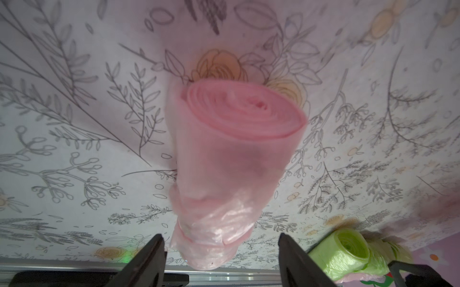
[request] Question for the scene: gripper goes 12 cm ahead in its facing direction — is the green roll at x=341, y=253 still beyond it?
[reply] No
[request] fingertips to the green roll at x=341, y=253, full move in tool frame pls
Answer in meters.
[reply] The fingertips will meet the green roll at x=341, y=253 after a gripper-frame move of 0.175 m to the right, 0.152 m down and 0.086 m forward.
